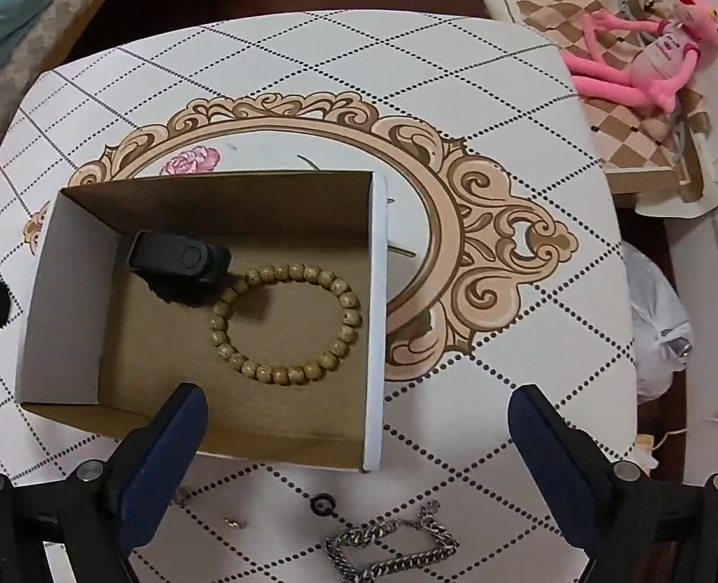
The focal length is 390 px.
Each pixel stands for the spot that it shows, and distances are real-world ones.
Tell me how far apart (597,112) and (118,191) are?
0.67m

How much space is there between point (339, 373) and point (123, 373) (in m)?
0.14

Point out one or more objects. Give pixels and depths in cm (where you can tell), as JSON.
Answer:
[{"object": "pink plush toy", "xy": [653, 51], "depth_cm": 42.5}, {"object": "wooden bead bracelet", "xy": [290, 324]}, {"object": "black smartwatch", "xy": [179, 264], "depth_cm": 16.7}, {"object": "patterned table", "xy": [487, 114], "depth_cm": 24.7}, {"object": "plastic bag", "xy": [656, 331], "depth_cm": 46.5}, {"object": "open cardboard box", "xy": [42, 318], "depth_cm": 15.6}]

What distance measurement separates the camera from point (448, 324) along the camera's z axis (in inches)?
8.36

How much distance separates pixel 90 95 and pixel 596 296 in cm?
44.6

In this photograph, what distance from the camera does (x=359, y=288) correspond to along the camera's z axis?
21.4cm

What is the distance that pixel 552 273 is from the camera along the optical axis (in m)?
0.22

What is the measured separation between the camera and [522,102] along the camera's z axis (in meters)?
0.25

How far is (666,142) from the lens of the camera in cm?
49.9

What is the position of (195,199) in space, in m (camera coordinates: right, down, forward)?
(-0.082, -0.046, 0.180)

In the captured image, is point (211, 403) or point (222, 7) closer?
point (211, 403)

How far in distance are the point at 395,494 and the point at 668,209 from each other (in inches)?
24.52

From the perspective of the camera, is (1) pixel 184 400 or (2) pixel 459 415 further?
(2) pixel 459 415

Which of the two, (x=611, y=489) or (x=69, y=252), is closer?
(x=611, y=489)

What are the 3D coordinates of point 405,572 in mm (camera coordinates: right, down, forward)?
(26, 158, 178)

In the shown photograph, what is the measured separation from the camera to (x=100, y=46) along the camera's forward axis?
88.6 cm

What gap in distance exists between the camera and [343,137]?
24.4 cm

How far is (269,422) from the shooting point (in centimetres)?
20.0
